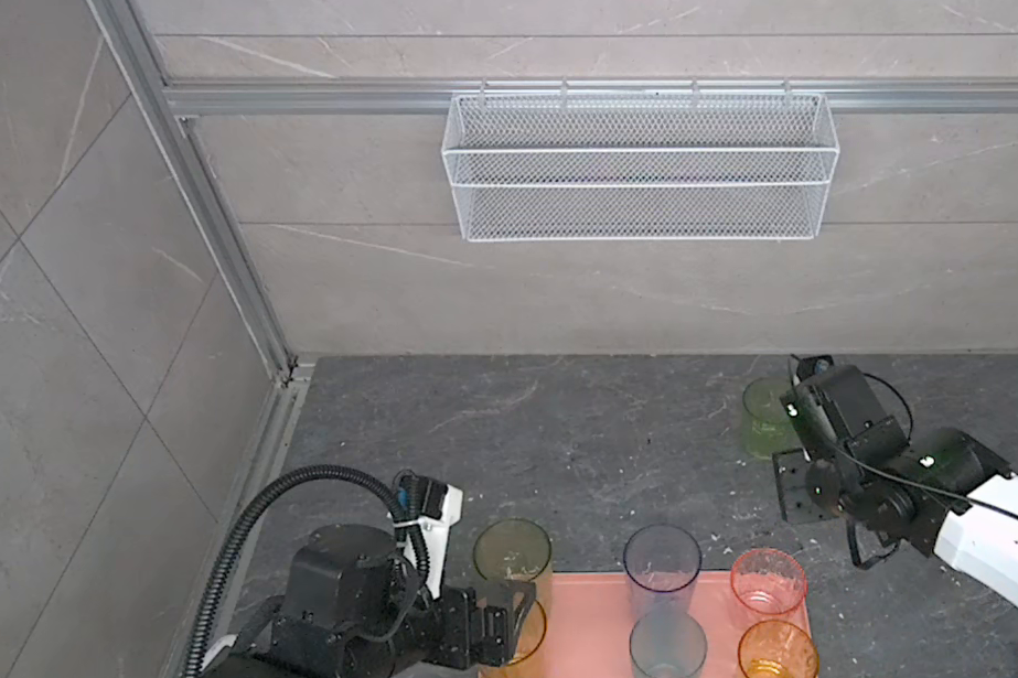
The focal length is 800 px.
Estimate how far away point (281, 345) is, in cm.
124.0
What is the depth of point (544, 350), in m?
1.262
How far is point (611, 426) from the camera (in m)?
1.150
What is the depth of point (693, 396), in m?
1.192
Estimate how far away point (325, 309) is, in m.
1.210
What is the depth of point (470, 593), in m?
0.614
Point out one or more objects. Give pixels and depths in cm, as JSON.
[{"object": "teal dimpled glass", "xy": [667, 646], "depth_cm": 88.4}, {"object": "tall green glass", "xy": [521, 548], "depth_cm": 88.3}, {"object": "tall blue glass", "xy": [663, 560], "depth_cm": 88.0}, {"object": "white wire basket", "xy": [598, 182], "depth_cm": 95.7}]
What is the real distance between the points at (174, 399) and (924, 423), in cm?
100.5
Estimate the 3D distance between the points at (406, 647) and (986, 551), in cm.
40.7
